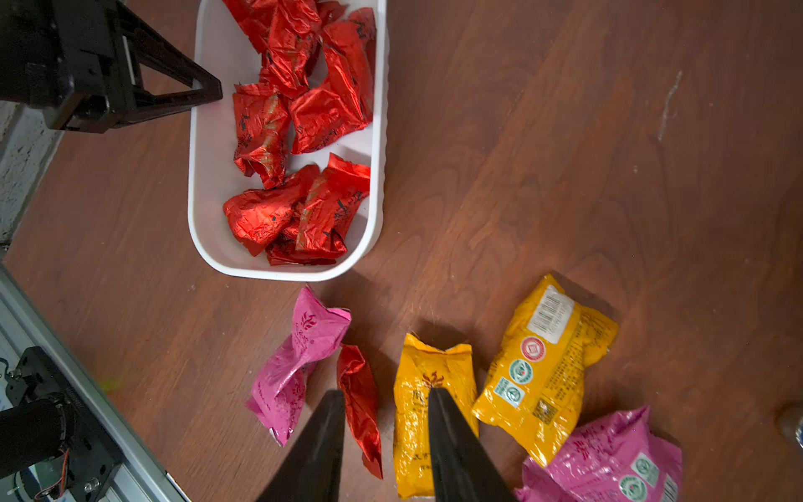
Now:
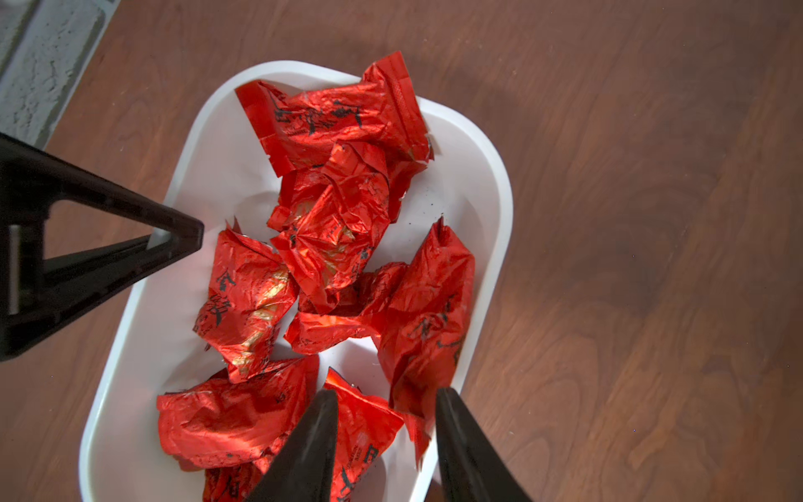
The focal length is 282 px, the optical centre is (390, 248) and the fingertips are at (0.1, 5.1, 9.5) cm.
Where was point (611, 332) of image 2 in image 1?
[466, 163]
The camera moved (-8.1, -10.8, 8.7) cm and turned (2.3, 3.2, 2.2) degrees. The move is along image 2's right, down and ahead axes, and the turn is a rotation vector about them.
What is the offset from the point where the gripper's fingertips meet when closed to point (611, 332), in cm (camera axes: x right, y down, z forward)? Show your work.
Same point in image 1: (466, 163)
Lens distortion: small
With the camera's turn undone = (466, 163) rotated by (-2.3, -3.2, -2.2) degrees = (446, 174)
Parallax in x = 446 - 611 = -165 px
Pixels from centre = 446 - 390 = 56 px
Depth = (focal length * move right - pixels from centre * move ahead) / parallax = (282 * (-8.1) - 56 * 8.7) / (-165) = (-2284.2 - 487.2) / (-165) = -2771.4 / (-165) = 16.8 cm
Right of the camera ~ 13.2 cm
Down from the camera ~ 4.7 cm
From the fingertips = (right, down, depth) - fingertips = (13.2, 4.7, 16.8) - (0.1, 5.1, 9.5) = (13.1, -0.4, 7.3) cm
Between the fingers? no
